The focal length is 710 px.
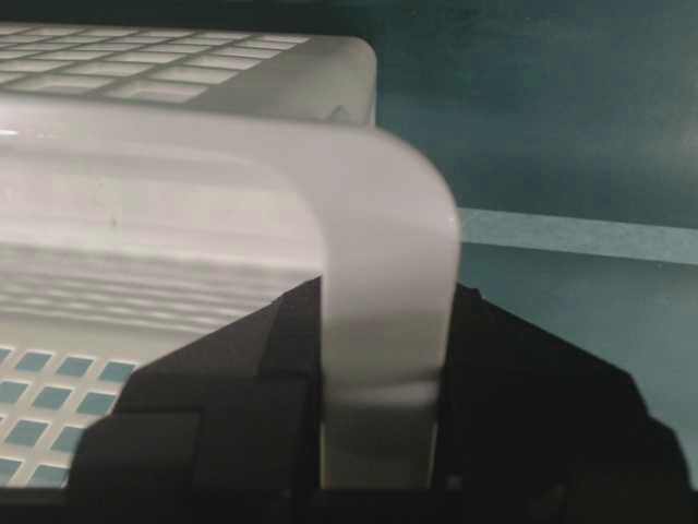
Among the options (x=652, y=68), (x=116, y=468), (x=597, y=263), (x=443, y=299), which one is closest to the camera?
(x=116, y=468)

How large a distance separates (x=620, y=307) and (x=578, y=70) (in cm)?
7.5

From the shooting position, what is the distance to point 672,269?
0.21m

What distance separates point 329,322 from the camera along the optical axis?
0.338 feet

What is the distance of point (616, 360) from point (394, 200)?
16.1 centimetres

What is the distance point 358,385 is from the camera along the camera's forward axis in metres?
0.11

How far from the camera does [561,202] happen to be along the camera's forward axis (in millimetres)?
203

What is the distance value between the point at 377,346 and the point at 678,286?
0.467ft

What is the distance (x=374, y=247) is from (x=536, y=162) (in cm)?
11.7

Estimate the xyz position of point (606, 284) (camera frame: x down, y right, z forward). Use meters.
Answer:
(0.004, 0.079, 0.213)

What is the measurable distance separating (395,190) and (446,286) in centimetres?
1.6

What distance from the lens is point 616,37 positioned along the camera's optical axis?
0.18m

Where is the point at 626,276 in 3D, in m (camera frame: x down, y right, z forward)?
(0.001, 0.084, 0.211)

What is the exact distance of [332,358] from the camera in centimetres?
10.6

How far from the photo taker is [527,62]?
7.32 inches

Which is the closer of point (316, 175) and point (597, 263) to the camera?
point (316, 175)

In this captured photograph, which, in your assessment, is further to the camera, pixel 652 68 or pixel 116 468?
pixel 652 68

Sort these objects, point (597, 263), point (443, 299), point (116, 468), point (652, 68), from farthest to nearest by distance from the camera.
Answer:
point (597, 263), point (652, 68), point (443, 299), point (116, 468)

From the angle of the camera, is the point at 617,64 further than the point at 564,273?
No

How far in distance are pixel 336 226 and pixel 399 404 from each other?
0.099 ft

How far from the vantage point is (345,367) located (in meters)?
0.11

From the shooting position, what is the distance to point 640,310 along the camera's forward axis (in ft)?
0.71

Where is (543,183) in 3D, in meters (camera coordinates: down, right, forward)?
(-0.025, 0.057, 0.201)
